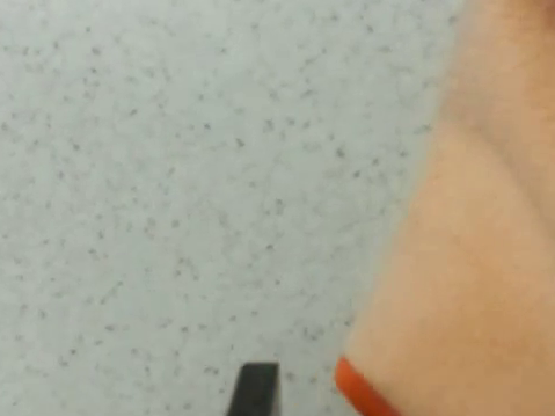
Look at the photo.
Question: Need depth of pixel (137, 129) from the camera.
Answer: Looks like 227 millimeters.

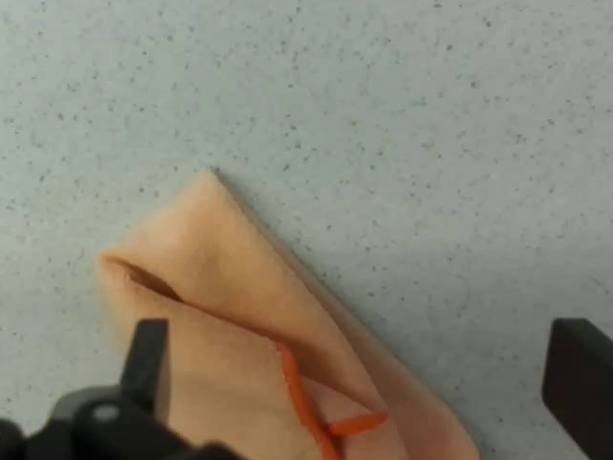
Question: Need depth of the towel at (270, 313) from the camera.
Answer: Looks like 291 millimeters.

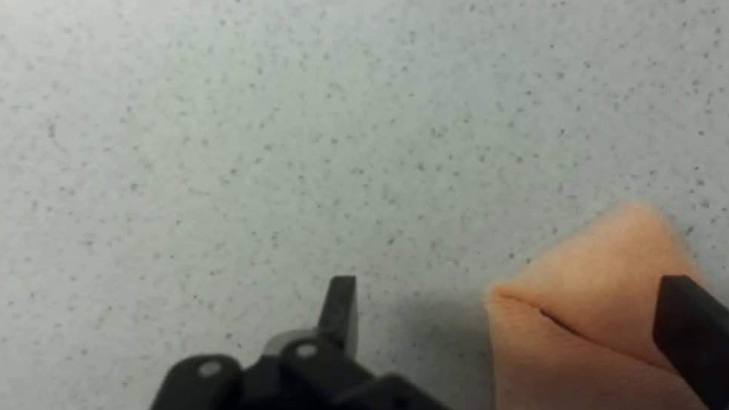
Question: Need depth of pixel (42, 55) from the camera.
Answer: Looks like 198 millimeters.

